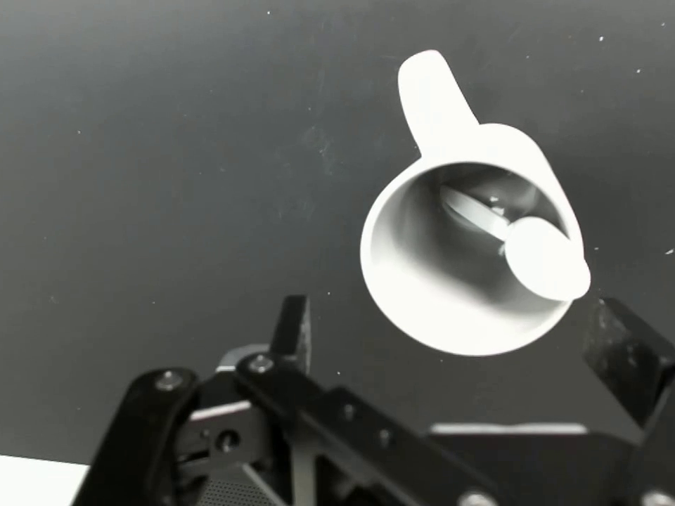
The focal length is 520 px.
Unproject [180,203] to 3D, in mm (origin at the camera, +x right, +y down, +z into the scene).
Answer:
(-119, -38, 395)

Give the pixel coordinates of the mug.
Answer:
(520, 147)

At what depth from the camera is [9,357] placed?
0.538 metres

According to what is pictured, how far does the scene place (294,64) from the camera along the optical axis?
0.326 metres

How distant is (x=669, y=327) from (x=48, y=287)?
19.52 inches

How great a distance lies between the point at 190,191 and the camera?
0.387m

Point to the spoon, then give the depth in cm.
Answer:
[545,260], 20.1 cm

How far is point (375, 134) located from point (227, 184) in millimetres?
117

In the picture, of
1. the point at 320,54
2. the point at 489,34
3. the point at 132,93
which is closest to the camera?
the point at 489,34

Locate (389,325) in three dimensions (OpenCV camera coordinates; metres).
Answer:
(0.038, 0.053, 0.376)

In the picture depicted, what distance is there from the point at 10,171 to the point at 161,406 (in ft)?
1.390

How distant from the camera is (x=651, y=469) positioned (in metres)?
0.074

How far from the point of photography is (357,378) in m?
0.404

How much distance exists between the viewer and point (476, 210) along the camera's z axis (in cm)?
30.1

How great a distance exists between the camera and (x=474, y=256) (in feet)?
1.007

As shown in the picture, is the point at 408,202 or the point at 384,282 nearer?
the point at 384,282

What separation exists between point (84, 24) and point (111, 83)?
4.0 cm

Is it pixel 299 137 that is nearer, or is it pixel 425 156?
pixel 425 156

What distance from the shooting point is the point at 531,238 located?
0.683 feet
